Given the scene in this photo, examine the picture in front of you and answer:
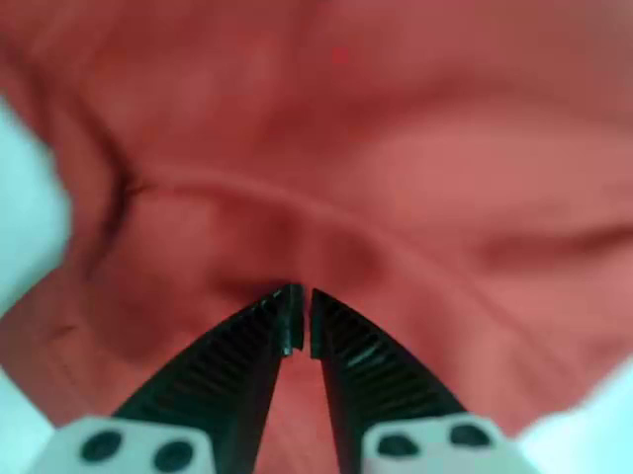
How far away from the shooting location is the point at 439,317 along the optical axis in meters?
0.144

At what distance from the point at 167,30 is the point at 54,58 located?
35 mm

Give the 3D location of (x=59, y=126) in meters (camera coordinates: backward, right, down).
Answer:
(-0.126, -0.075, -0.031)

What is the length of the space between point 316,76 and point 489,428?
3.84 inches

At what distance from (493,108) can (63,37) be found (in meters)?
0.124

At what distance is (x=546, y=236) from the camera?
142mm

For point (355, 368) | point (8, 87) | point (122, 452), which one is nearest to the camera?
point (122, 452)

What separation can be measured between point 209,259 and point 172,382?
0.049 m

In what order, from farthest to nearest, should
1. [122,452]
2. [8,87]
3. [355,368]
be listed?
1. [8,87]
2. [355,368]
3. [122,452]

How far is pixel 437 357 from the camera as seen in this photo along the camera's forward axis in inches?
5.75

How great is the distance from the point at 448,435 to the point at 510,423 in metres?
0.094

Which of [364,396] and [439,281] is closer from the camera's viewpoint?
[364,396]

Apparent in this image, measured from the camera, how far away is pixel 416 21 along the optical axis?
12.7cm

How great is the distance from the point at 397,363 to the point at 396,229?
0.161 ft

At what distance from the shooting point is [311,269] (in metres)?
0.137

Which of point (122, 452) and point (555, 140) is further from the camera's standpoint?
point (555, 140)

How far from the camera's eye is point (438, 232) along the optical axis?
0.453ft

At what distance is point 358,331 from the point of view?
0.367ft

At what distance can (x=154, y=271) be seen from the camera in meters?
0.132

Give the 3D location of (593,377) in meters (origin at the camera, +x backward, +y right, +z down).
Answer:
(-0.156, 0.093, 0.049)

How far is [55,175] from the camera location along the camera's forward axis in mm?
126

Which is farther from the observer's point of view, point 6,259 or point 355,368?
point 6,259

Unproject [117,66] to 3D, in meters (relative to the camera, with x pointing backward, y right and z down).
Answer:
(-0.127, -0.060, -0.049)
